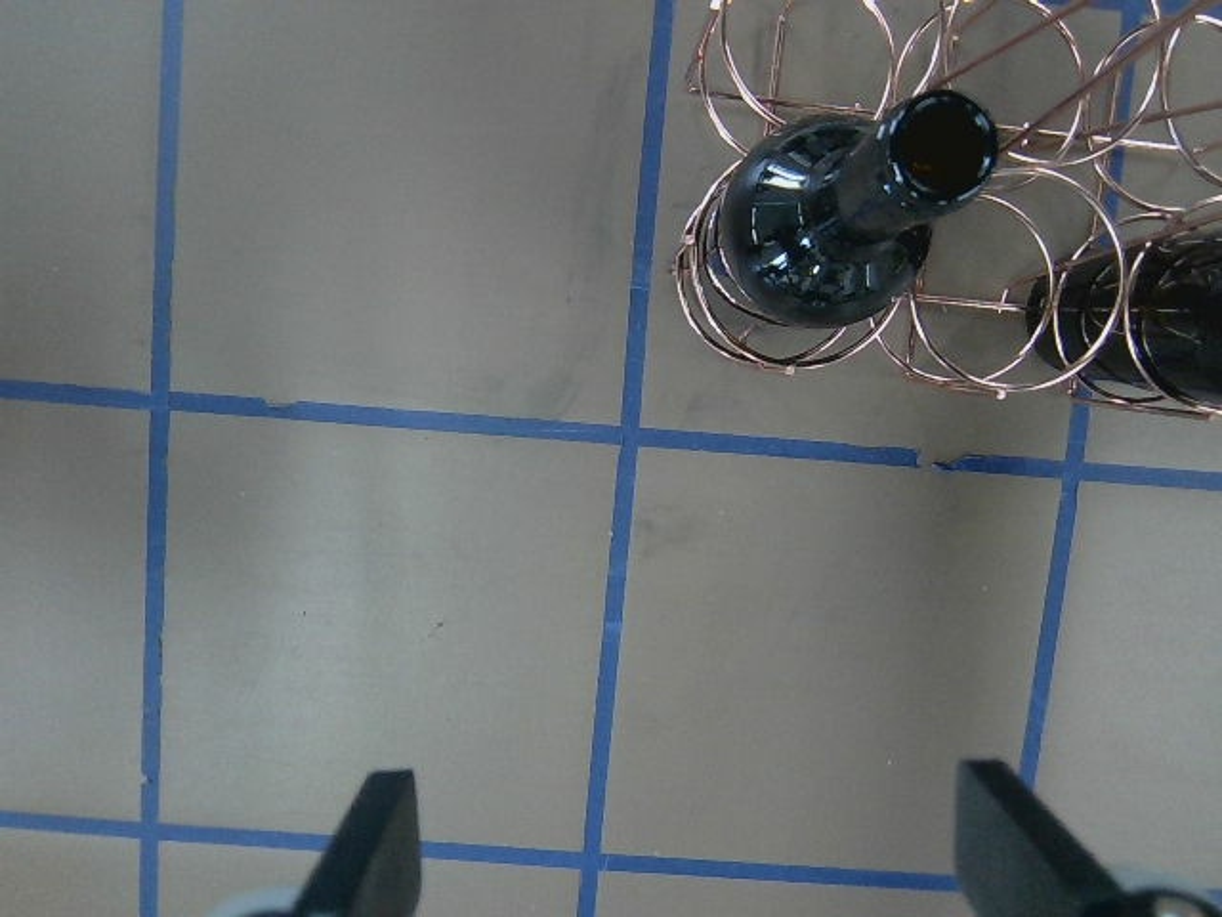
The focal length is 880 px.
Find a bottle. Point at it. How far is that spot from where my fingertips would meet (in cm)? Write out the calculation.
Where the fingertips would meet: at (682, 785), depth ≈ 16.0 cm
Bottle: at (825, 214), depth ≈ 26.3 cm
Ahead = object depth − fingertip depth = 26.3 − 16.0 = 10.3 cm
Right of the fingertips ≈ 5.0 cm
Down from the fingertips ≈ -13.1 cm
Distance = √(ahead² + right² + down²) = √(10.3² + 5.0² + (-13.1)²) = 17.4 cm
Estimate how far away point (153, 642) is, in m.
0.47
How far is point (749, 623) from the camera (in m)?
0.48
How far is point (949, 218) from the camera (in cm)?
45.2
